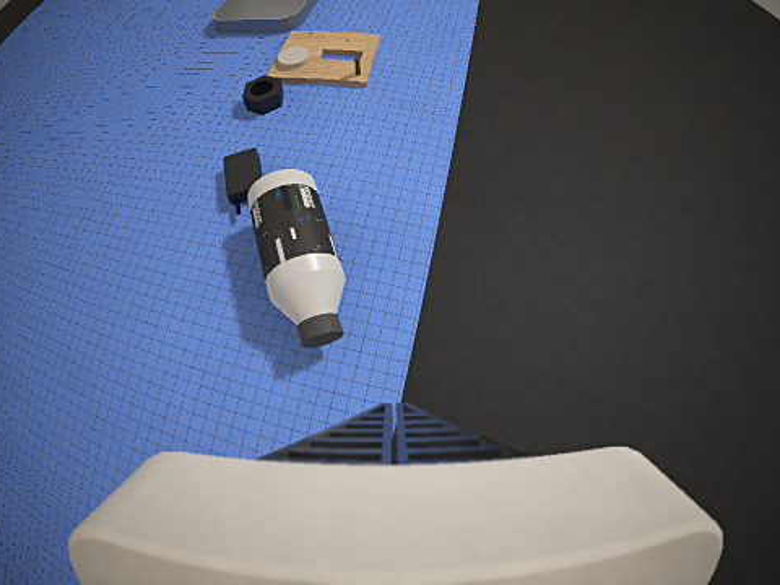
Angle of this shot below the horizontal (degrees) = 69°
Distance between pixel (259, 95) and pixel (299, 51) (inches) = 3in
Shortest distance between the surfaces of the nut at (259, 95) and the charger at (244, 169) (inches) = 2in
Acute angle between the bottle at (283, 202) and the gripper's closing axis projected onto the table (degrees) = 71°
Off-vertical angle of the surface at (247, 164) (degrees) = 88°
